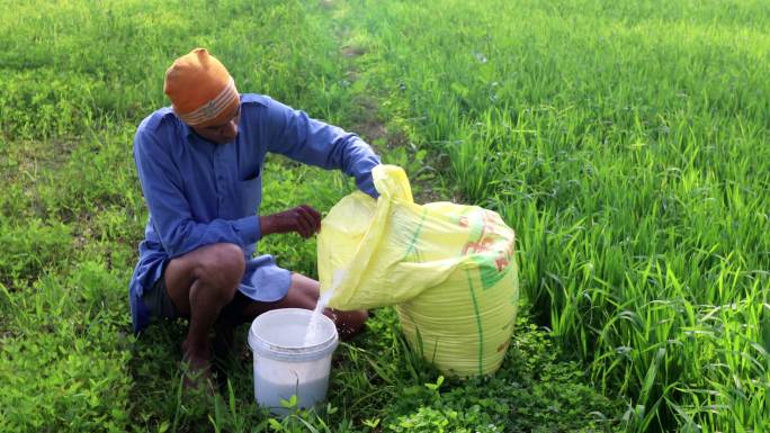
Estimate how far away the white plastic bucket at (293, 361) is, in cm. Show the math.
Endpoints: (283, 308), (283, 415)
Real size ≈ 31.6 cm
Size in pixels = 415 - 308 = 107 px
Focal length ≈ 790 px
Distance = focal length * real size / size in pixels = 790 * 31.6 / 107 = 233.3 cm
